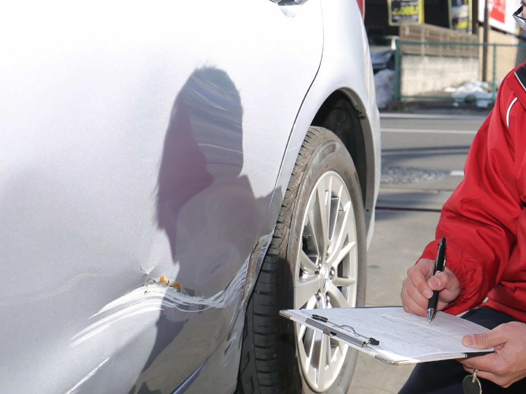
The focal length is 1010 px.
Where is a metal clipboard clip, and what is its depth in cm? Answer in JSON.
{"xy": [340, 334], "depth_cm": 136.1}
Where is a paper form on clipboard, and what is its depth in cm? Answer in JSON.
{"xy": [392, 332], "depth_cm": 142.6}
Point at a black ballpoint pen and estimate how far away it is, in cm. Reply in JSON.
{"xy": [437, 270], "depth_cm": 154.2}
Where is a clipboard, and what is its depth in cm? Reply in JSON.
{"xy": [380, 341], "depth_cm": 136.3}
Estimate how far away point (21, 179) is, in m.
1.160
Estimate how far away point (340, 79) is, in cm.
195.5
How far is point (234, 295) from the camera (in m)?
1.584
